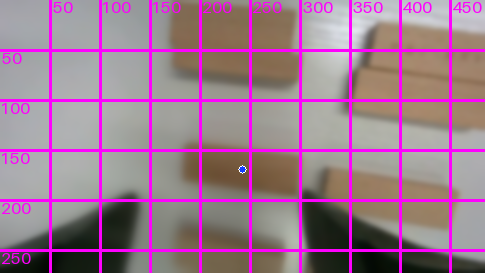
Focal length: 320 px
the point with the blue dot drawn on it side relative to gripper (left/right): Right
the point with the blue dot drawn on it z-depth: 201 millimeters
